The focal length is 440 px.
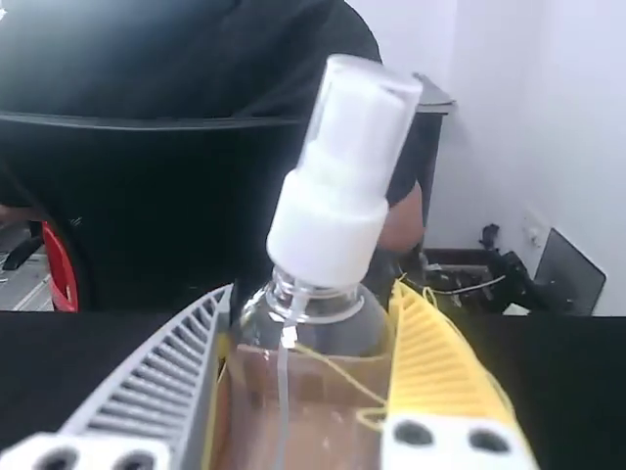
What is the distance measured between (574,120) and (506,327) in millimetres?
1049

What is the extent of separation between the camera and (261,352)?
109 millimetres

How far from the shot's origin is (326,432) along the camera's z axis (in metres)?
0.108

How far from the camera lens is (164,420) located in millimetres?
83

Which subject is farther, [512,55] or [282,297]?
[512,55]

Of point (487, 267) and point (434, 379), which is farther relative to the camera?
point (487, 267)

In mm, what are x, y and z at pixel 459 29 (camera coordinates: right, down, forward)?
(538, -678, 1525)

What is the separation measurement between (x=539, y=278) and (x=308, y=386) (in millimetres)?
1551

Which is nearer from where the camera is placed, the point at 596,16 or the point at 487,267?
the point at 596,16

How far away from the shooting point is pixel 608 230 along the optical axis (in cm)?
112.6

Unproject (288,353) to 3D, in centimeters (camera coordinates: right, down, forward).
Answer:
(-0.3, 3.0, 10.8)

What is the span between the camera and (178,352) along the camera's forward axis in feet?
0.331

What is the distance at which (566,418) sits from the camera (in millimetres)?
358

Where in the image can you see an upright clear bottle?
[304,393]

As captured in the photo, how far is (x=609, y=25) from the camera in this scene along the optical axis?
1074mm

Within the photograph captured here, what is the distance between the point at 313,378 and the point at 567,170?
1.440 m

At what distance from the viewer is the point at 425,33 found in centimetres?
155.4

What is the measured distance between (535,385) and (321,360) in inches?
14.35
